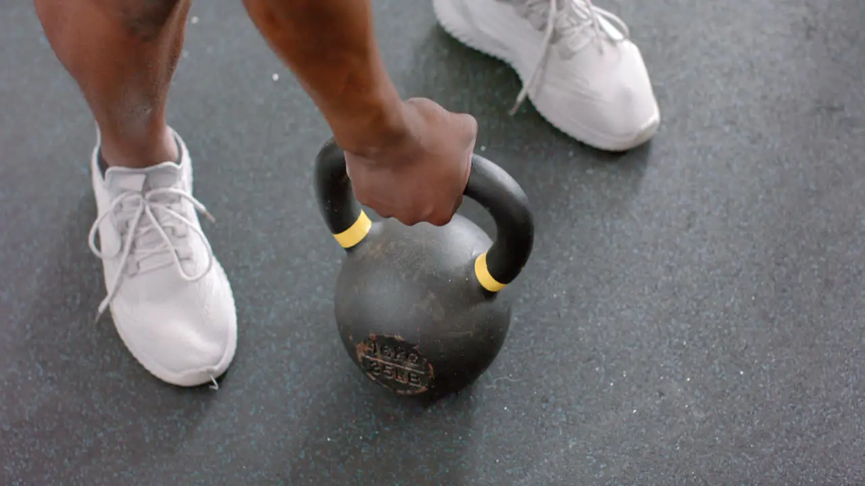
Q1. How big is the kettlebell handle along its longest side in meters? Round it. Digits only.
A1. 0.18

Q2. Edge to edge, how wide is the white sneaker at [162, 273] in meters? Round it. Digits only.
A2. 0.12

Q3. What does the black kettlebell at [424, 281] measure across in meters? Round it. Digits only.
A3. 0.16

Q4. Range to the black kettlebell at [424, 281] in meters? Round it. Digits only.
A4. 0.85

